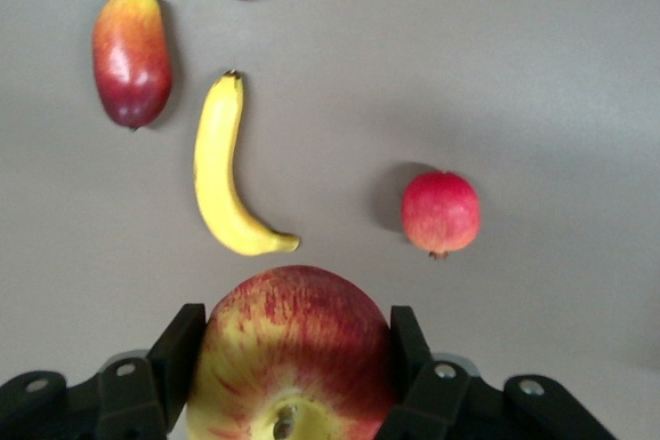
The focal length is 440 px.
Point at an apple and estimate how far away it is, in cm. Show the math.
Pixel: (294, 362)
Endpoints: (200, 352), (391, 352)
Size in pixels = 391 − 200 = 191 px
Actual size ≈ 5.7 cm
Distance = focal length × actual size / size in pixels = 440 × 5.7 / 191 = 13.1 cm
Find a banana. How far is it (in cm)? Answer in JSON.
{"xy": [233, 225], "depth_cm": 43.7}
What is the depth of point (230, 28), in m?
0.42
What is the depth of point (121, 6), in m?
0.38
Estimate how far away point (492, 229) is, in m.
0.48
